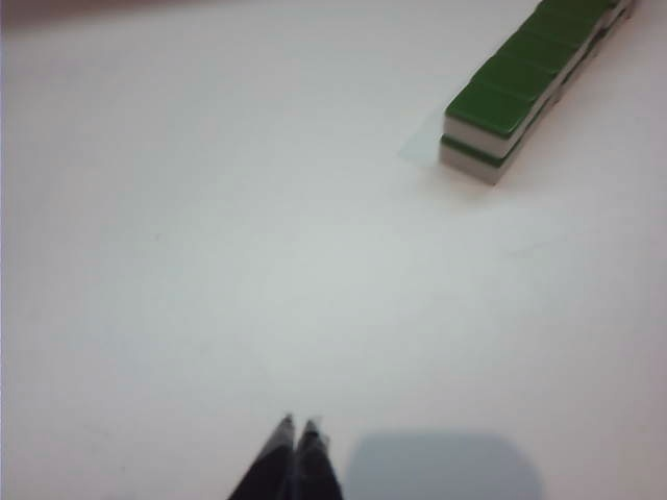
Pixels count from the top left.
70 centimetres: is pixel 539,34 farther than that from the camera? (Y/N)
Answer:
N
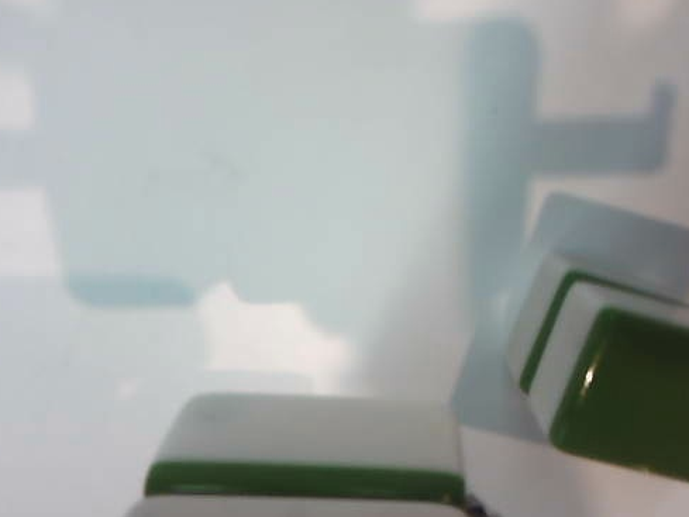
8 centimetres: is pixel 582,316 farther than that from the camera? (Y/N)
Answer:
Y
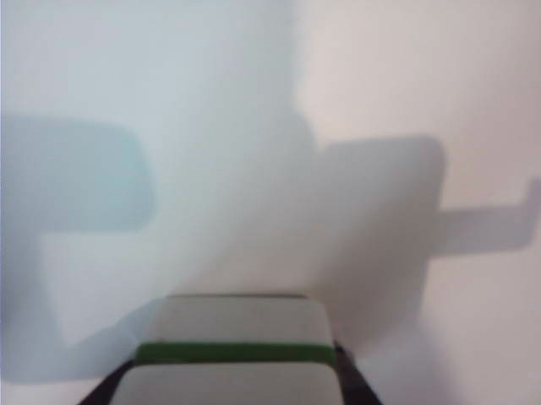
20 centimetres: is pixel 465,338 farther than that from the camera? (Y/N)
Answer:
N
